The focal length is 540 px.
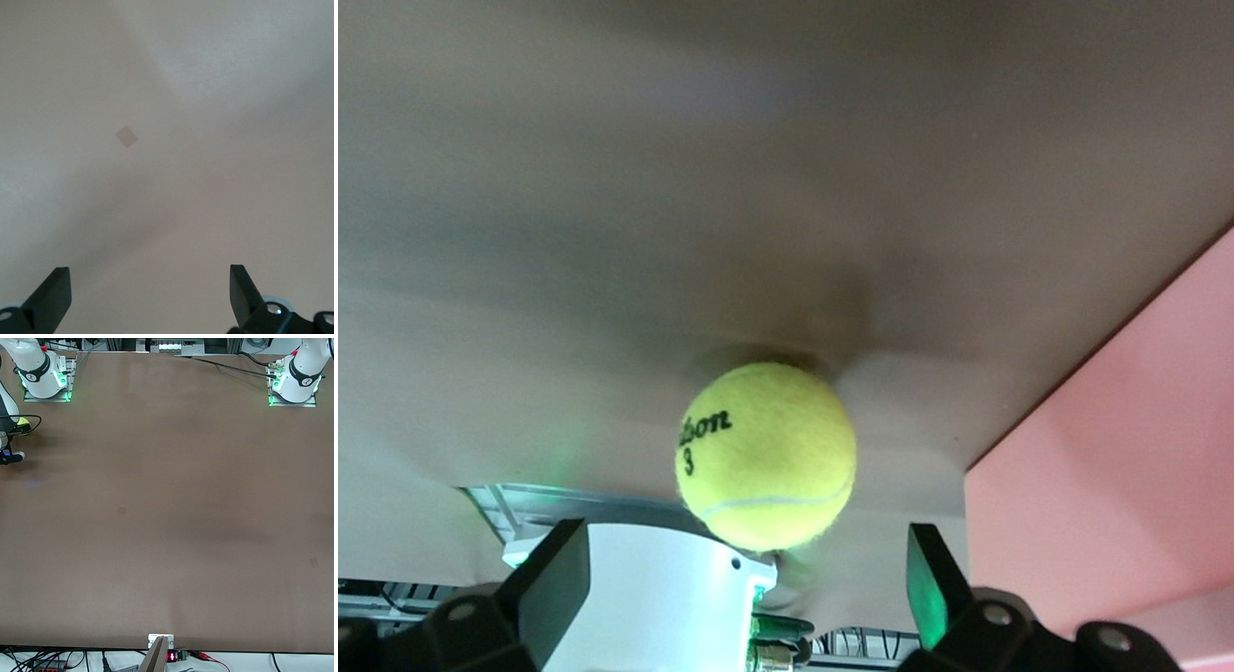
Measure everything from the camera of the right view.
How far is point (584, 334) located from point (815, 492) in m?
0.102

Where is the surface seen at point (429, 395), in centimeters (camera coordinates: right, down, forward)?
(-16.0, 2.5, 23.8)

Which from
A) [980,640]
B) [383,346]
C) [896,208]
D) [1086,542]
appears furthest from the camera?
[383,346]

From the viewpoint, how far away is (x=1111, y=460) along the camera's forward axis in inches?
6.90

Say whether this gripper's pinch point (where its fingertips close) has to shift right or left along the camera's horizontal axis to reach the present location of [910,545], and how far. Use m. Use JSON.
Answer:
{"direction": "right", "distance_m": 0.043}

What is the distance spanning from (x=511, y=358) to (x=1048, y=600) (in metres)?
0.220

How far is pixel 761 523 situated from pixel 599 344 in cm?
9.0

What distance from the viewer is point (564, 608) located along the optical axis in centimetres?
13.4

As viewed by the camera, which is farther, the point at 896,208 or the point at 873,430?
the point at 873,430

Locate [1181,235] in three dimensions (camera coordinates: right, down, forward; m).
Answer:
(0.113, -0.029, 0.155)

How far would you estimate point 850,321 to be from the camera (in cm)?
19.0

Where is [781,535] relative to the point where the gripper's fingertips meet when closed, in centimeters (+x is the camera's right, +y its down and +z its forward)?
(0.8, 0.7, 1.8)

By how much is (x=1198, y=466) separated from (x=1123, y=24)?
11.2cm

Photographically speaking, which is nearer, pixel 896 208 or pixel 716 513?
pixel 896 208

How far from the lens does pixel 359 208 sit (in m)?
0.157

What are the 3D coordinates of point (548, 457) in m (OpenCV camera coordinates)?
(-0.126, 0.062, 0.283)

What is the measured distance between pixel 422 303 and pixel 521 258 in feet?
0.163

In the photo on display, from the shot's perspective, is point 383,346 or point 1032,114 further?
point 383,346

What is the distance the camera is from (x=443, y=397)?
0.783 ft

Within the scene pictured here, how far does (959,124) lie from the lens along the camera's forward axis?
5.15 inches

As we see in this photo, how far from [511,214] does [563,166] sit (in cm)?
2.7

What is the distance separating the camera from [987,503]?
0.247m

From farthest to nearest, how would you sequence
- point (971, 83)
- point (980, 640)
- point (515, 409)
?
point (515, 409)
point (971, 83)
point (980, 640)

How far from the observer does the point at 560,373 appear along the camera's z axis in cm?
22.1

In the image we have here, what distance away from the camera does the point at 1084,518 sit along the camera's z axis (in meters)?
0.182

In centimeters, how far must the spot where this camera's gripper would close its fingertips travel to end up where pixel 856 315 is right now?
7.9

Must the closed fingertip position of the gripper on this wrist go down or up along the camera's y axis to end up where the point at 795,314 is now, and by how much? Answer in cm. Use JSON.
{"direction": "up", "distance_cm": 6.8}
